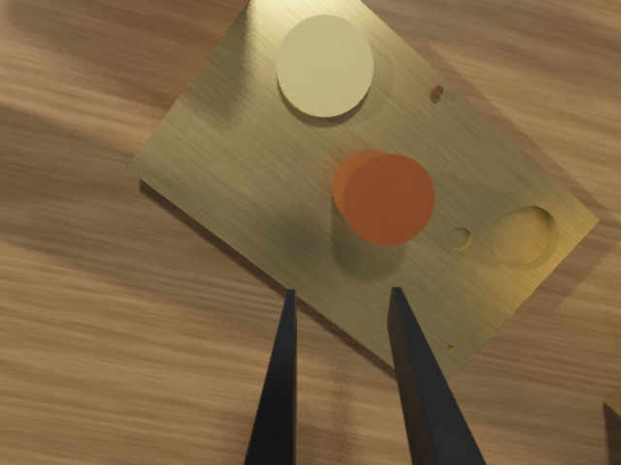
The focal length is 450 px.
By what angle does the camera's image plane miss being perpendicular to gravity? 13 degrees
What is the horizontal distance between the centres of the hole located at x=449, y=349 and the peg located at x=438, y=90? 13.9 centimetres
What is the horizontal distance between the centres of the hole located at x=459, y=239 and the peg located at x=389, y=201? 5.6 centimetres
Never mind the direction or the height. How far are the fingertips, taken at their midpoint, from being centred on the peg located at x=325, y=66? 7.8 centimetres
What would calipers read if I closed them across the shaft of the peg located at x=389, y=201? 3.8 centimetres
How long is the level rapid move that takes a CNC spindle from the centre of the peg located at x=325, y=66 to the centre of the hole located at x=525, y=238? 13.8 centimetres
